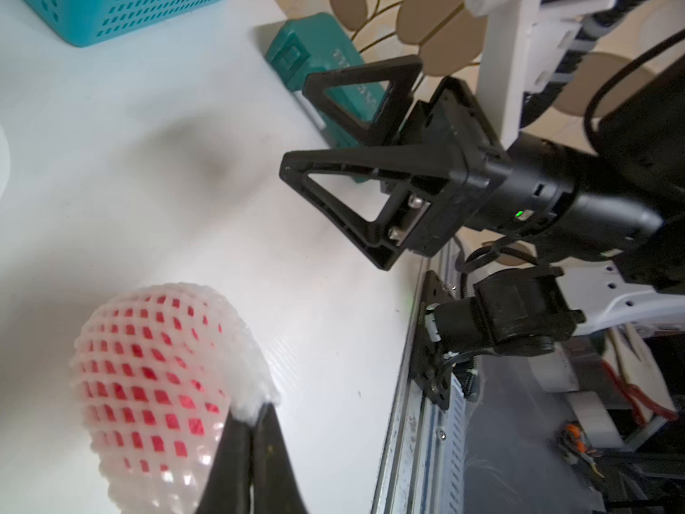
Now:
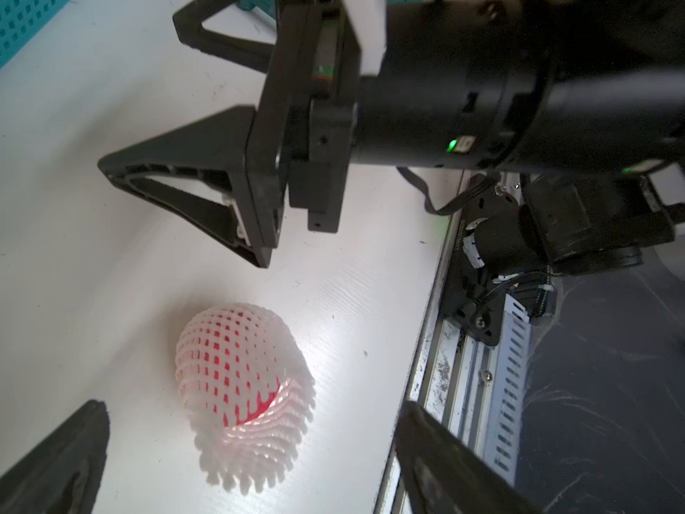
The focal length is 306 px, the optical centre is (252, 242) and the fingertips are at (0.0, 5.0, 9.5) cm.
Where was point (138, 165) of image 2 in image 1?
[331, 164]
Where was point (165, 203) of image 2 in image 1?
[321, 199]
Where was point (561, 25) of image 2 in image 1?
[584, 163]
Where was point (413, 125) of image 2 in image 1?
[503, 195]
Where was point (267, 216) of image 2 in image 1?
[445, 220]
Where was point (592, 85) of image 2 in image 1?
[599, 198]
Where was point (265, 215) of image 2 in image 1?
[444, 219]
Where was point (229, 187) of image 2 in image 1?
[435, 191]
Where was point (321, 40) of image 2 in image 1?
[476, 126]
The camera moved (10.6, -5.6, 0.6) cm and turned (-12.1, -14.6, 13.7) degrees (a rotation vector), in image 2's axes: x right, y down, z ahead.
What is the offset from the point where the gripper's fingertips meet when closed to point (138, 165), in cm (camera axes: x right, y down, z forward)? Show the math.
Match in image 1: (331, 164)
Lens distortion: small
Without the rotation = (331, 164) rotated by (12.1, 14.6, -13.7) degrees = (399, 47)
Disparity in x = 399 − 138 = 261 px
Pixels from centre = 399 − 252 = 147 px
Depth = (focal length × move right − pixels from centre × move ahead) / disparity = (306 × 10.6 − 147 × 0.6) / 261 = (3243.6 − 88.2) / 261 = 3155.4 / 261 = 12.1 cm
Right of the camera = (x − centre x) × depth / focal length = (138 − 252) × 12.1 / 306 = -4.5 cm
Down from the camera = (y − centre y) × depth / focal length = (165 − 242) × 12.1 / 306 = -3.0 cm
From the fingertips = (right, down, depth) − fingertips = (-4.5, -3.0, 12.1) − (0.0, 5.0, 9.5) = (-4.5, -8.0, 2.6) cm
Would closing now pinch that exact spot? no
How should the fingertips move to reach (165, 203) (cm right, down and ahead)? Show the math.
Match in image 1: (321, 199)
Lens distortion: small
Without the rotation = (321, 199) rotated by (12.1, 14.6, -13.7) degrees = (394, 94)
Disparity in x = 394 − 165 = 229 px
Pixels from centre = 394 − 252 = 142 px
Depth = (focal length × move right − pixels from centre × move ahead) / disparity = (306 × 10.6 − 142 × 0.6) / 229 = (3243.6 − 85.2) / 229 = 3158.4 / 229 = 13.8 cm
Right of the camera = (x − centre x) × depth / focal length = (165 − 252) × 13.8 / 306 = -3.9 cm
Down from the camera = (y − centre y) × depth / focal length = (203 − 242) × 13.8 / 306 = -1.8 cm
From the fingertips = (right, down, depth) − fingertips = (-3.9, -1.8, 13.8) − (0.0, 5.0, 9.5) = (-3.9, -6.8, 4.3) cm
Would closing now pinch that exact spot? no
